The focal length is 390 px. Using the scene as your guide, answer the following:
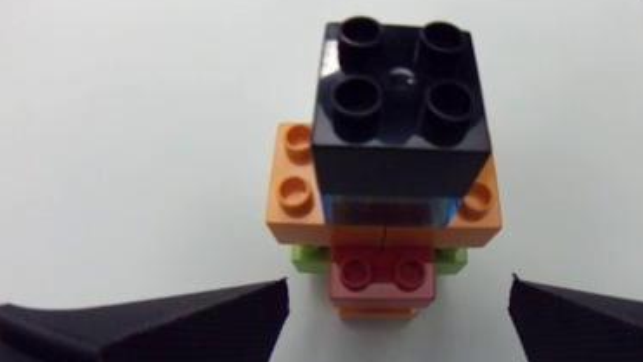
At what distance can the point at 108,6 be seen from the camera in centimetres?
27.9

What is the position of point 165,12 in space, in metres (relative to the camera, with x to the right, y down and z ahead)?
(-0.123, -0.124, 0.263)

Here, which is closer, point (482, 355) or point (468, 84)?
point (468, 84)

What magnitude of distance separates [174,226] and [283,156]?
0.331 feet

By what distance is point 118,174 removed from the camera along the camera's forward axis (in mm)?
204

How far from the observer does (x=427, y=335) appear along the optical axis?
156mm

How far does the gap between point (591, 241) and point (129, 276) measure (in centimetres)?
23.6

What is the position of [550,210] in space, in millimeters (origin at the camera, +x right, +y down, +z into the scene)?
(115, 15, 175)

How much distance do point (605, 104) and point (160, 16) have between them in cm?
31.9

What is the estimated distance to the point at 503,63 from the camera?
0.719ft

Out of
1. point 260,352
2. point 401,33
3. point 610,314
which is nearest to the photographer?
point 610,314

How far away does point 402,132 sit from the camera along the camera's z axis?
0.070 metres

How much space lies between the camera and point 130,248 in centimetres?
18.4

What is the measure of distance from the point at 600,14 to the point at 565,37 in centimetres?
6.3

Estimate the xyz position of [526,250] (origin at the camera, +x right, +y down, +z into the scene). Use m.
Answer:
(0.096, 0.034, 0.168)

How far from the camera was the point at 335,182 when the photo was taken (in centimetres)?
8.2

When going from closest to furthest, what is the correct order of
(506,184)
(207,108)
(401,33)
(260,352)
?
(401,33) → (260,352) → (506,184) → (207,108)

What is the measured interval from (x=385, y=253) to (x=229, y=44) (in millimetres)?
186

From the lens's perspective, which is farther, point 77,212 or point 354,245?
point 77,212

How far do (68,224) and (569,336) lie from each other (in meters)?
0.237

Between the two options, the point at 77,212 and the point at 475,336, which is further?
the point at 77,212

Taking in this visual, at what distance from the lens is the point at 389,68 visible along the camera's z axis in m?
0.076

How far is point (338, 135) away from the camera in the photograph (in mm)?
72
